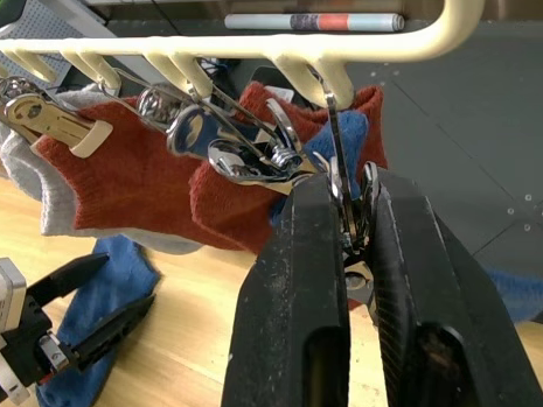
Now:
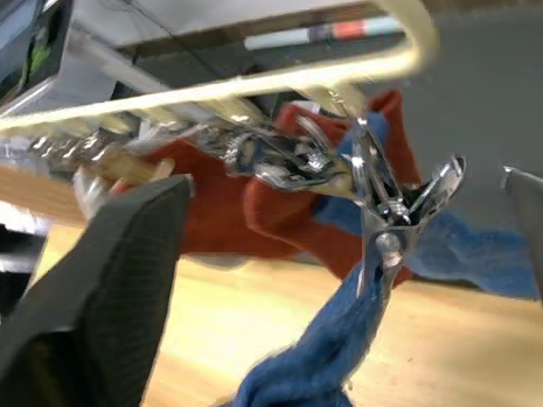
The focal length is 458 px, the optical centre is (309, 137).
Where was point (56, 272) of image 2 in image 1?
on the gripper
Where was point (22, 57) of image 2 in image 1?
out of view
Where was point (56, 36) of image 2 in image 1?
out of view
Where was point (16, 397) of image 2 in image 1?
on the gripper
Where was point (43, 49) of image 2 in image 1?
out of view
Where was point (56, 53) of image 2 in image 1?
out of view
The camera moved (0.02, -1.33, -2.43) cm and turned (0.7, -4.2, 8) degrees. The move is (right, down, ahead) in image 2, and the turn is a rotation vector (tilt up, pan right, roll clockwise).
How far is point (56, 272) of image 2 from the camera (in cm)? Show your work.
Same point in image 1: it moves with the camera, so can't triangulate
Depth by eye ≈ 6.7 cm
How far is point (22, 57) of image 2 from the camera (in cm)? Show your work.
Same point in image 1: out of view, so can't triangulate
Depth by eye ≈ 105.3 cm
